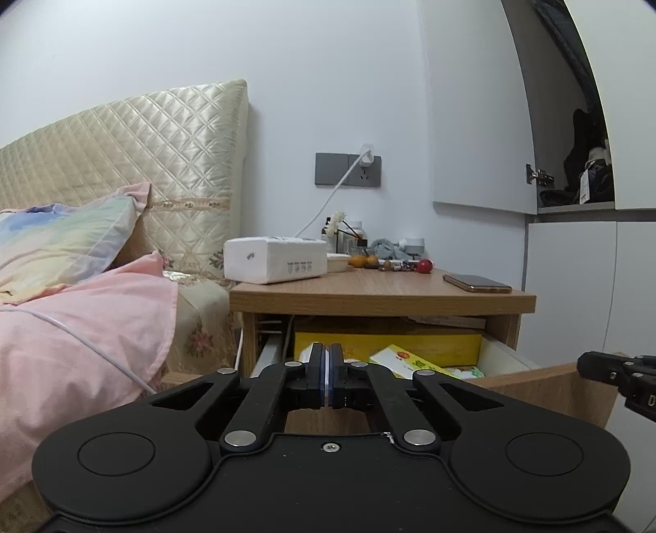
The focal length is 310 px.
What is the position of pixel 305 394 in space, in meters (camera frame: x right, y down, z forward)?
(-0.010, 0.040, 0.097)

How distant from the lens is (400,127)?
742mm

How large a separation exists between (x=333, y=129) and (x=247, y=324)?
587mm

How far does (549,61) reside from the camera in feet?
2.221

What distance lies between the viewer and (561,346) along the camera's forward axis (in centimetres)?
60.5

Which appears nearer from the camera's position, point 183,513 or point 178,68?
point 183,513

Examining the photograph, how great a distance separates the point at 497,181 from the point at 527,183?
11.0cm

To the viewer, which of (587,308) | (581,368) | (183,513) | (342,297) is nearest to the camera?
(183,513)

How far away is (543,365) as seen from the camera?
2.206 ft

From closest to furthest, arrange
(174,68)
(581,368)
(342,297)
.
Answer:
(581,368) → (342,297) → (174,68)

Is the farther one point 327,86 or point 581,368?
point 327,86

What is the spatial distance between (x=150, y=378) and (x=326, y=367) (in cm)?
24.7

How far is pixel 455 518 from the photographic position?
3.5cm

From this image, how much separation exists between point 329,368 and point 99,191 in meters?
0.788

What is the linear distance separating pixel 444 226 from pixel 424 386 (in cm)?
75.9

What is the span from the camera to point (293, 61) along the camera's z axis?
2.298 ft

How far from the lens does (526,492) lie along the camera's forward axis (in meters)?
0.036

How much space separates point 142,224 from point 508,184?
95.7 cm

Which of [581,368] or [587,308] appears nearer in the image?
[581,368]

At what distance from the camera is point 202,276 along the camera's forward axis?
62.7cm

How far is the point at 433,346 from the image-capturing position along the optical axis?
39.2 centimetres

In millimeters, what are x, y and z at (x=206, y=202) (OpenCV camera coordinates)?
(-280, -158, 615)

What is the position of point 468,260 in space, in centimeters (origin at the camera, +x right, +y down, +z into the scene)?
(37.0, -3.8, 79.1)
